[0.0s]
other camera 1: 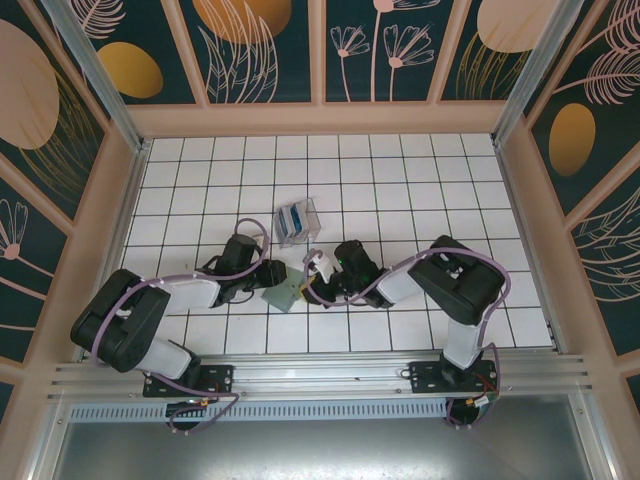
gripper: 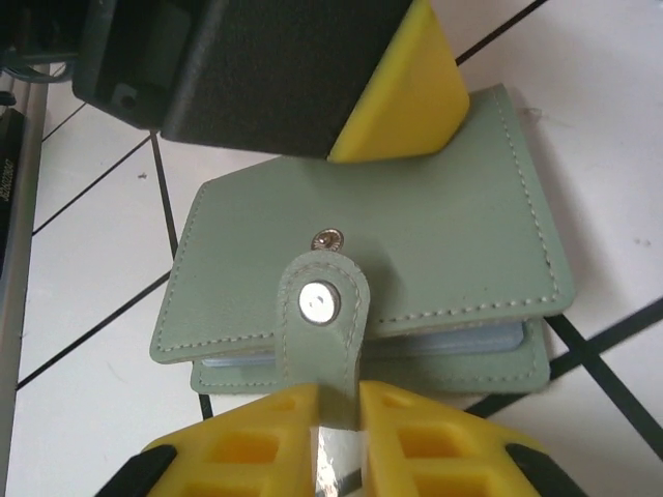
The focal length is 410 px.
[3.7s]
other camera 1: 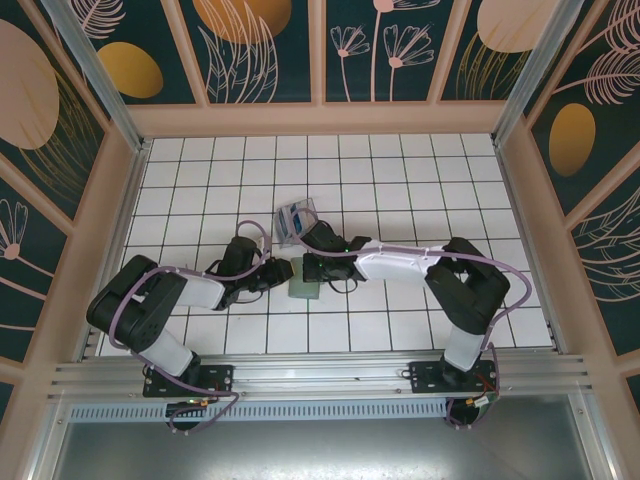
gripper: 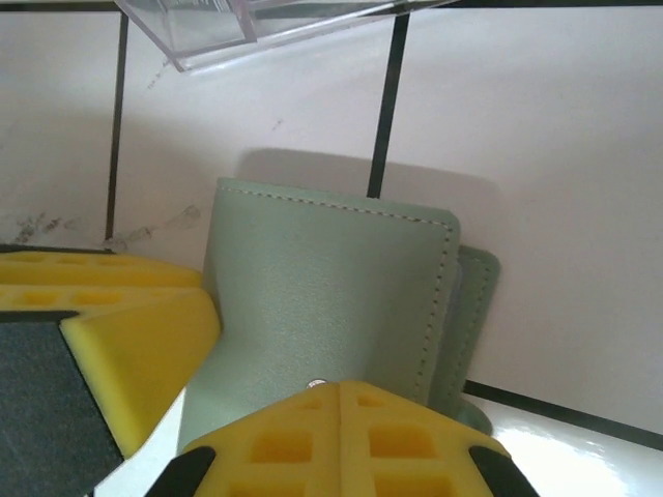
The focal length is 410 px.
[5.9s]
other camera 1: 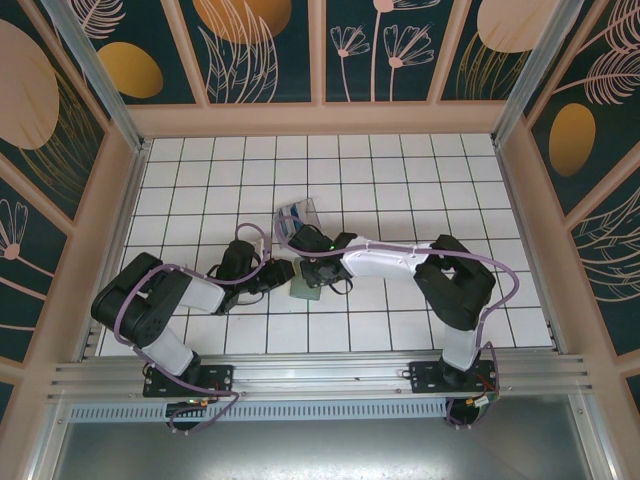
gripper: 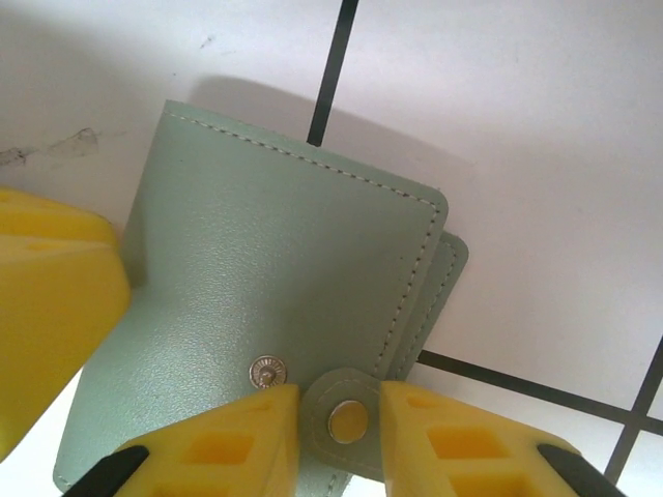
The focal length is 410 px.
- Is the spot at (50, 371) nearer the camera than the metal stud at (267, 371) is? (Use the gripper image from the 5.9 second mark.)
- yep
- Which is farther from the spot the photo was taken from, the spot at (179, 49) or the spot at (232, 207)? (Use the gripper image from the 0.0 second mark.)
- the spot at (232, 207)
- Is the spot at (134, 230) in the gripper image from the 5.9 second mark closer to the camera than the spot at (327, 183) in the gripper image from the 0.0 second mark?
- yep
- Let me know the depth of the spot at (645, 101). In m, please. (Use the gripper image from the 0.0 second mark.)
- 0.106 m
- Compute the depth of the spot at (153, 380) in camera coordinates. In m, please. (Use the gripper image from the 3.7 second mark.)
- 0.095 m
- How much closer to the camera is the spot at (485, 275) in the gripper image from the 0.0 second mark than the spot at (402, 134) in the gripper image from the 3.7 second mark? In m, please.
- 0.025 m
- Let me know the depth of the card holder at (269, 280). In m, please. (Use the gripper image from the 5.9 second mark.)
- 0.091 m
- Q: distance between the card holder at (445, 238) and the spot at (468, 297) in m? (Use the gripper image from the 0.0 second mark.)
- 0.016 m
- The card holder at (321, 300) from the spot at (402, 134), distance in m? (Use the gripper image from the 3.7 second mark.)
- 0.051 m
